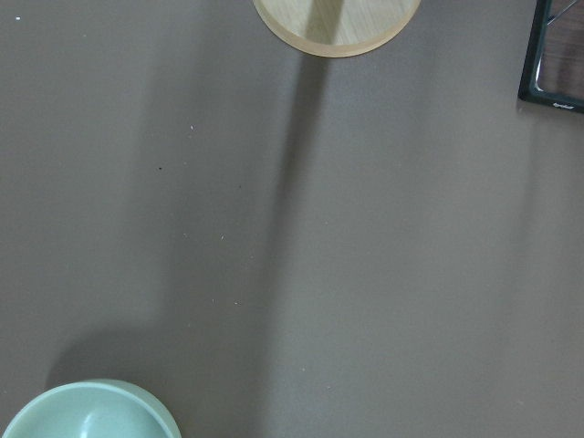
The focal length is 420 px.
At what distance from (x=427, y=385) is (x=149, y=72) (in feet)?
1.142

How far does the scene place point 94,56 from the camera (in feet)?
1.186

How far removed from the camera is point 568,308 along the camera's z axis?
0.340 metres

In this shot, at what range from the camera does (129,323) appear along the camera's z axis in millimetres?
351

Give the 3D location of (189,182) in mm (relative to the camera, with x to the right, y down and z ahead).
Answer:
(-87, -29, 354)

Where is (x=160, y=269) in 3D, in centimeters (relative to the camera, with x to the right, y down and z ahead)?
(-11.1, 4.3, 35.2)

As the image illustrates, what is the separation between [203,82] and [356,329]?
24.3cm

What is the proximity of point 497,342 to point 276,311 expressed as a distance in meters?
0.181

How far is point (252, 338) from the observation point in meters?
0.347

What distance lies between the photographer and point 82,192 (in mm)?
356

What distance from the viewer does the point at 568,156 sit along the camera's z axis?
1.134ft

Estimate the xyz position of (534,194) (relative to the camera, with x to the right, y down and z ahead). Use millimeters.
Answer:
(197, -19, 345)

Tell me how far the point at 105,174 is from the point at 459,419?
354 millimetres

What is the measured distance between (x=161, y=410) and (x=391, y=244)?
0.217 meters

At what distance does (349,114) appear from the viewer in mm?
353

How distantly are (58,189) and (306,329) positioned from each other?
0.785ft

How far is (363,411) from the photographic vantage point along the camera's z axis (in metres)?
0.342

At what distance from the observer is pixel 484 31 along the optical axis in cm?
35.2
